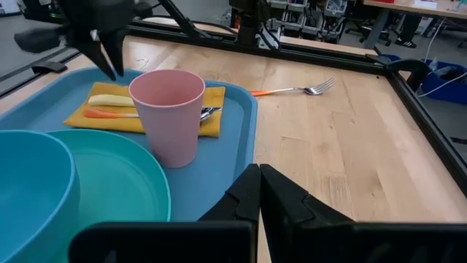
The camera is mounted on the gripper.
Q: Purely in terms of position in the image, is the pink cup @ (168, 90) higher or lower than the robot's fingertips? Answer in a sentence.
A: The pink cup @ (168, 90) is higher in the image.
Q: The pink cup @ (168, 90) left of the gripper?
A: yes
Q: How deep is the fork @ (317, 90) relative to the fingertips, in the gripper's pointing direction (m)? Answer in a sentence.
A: Moving straight along its axis, the tool tip reaches the level of the fork @ (317, 90) after 0.410 meters.
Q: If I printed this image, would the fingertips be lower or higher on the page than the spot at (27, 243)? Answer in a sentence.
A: The fingertips are higher in the image.
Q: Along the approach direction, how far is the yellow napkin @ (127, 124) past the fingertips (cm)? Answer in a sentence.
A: For the fingertips to be even with the yellow napkin @ (127, 124), the arm must advance 24.8 centimeters.
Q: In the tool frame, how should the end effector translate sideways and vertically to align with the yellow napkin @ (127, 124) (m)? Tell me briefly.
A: Move the gripper 0.175 meters left and 0.058 meters down.
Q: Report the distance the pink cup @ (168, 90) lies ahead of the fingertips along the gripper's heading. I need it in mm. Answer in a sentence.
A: In the pointing direction, the distance still to close between the jaws and the pink cup @ (168, 90) is 204 millimeters.
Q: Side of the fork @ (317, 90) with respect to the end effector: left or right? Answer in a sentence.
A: To reach the fork @ (317, 90), the hand has to go right.
